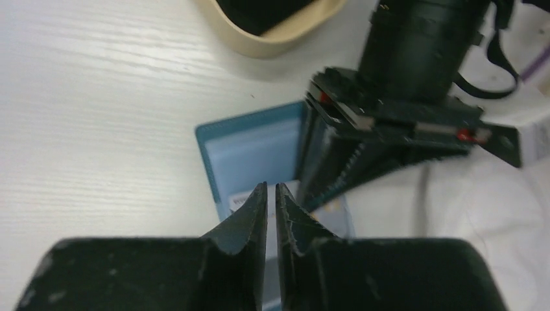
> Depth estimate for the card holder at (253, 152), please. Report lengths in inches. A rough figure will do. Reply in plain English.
Measured from the camera, the card holder at (253, 152) is 8 in away.
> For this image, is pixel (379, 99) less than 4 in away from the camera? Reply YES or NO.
NO
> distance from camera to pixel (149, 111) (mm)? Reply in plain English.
From where the picture was taken, pixel (149, 111) is about 197 mm away.
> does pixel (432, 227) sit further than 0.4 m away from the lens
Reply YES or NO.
NO
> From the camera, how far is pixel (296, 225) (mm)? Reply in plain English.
Pixel (296, 225) lies at roughly 87 mm from the camera.
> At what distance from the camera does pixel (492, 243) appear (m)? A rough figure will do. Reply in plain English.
Pixel (492, 243) appears at a camera distance of 0.23 m.
